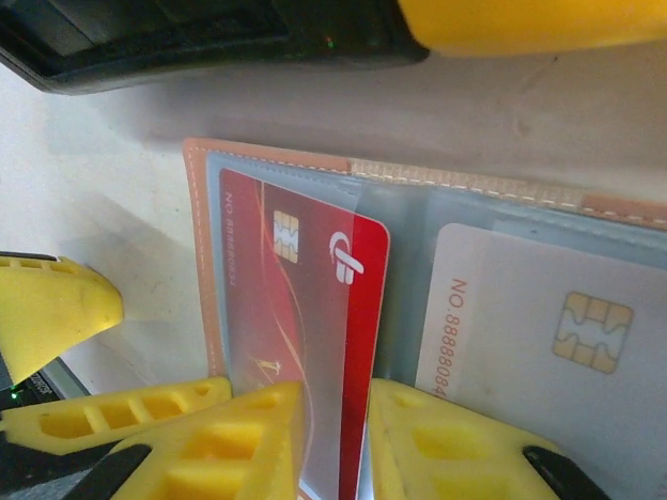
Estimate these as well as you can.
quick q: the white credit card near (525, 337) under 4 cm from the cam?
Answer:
No.
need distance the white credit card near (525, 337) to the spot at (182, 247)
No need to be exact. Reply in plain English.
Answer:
The 3D distance between the white credit card near (525, 337) and the spot at (182, 247) comes to 12 cm.
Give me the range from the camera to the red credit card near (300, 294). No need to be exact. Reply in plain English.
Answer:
As far as I can tell, the red credit card near (300, 294) is 10 cm from the camera.
